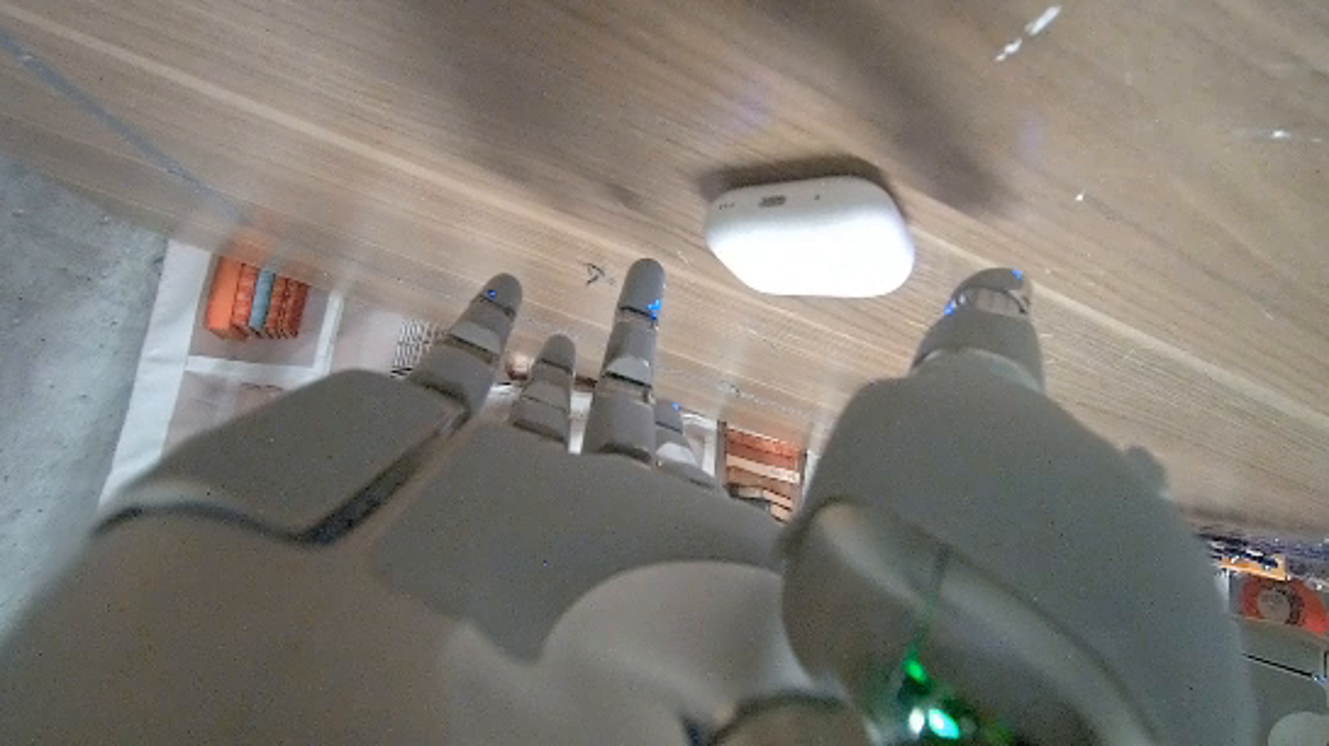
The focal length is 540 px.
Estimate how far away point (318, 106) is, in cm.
20.2
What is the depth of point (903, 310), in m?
0.23
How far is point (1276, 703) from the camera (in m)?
0.40
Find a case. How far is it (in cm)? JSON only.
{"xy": [808, 237], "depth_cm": 15.1}
